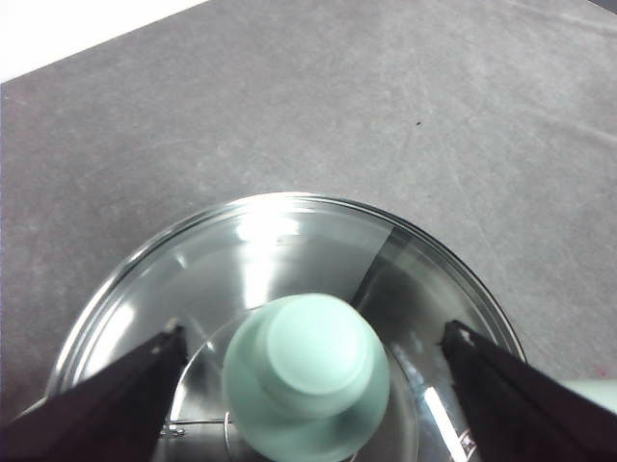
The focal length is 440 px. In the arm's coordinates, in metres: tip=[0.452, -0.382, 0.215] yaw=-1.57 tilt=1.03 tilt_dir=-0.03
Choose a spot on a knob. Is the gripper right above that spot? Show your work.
Knob: at (307, 372)
Spot straight below the gripper: (319, 336)
Gap right in the picture ≈ -0.004 m
Gap up in the picture ≈ -0.013 m
Picture right, in the arm's axes = (cos(yaw), sin(yaw)) = (cos(-1.57), sin(-1.57)) = (0.001, -1.000)
Picture up, in the arm's axes = (-sin(yaw), cos(yaw)) = (1.000, 0.001)
Move = gap right · picture right + gap up · picture up = -0.004 · (0.001, -1.000) + (-0.013) · (1.000, 0.001) = (-0.013, 0.004) m
Target = tip + move = (0.452, -0.382) + (-0.013, 0.004) = (0.439, -0.378) m
Length of the move = √((-0.013)² + 0.004²) = 0.014 m
Lined up (within 0.02 m)? 0.014 < 0.02, so yes
